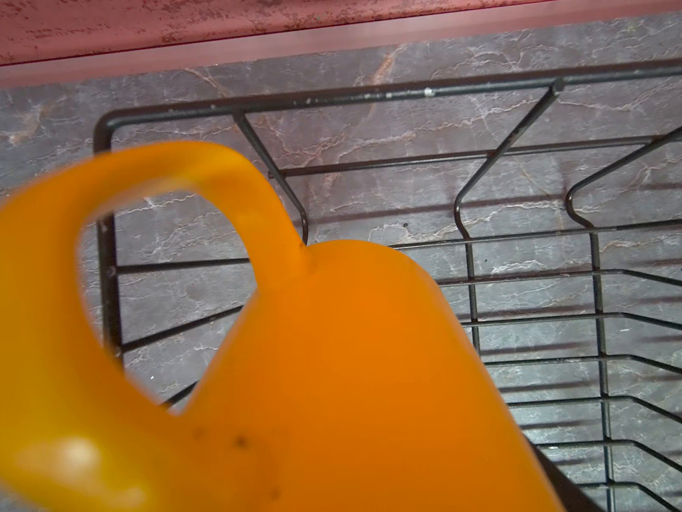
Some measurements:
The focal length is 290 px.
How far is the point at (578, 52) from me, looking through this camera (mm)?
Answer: About 206 mm
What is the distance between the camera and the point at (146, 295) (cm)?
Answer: About 21.8 cm
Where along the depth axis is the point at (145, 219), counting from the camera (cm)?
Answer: About 21.8 cm
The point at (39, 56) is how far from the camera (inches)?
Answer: About 9.2 in
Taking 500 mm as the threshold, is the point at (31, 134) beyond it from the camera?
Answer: No
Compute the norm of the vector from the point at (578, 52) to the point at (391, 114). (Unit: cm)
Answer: About 14.1 cm
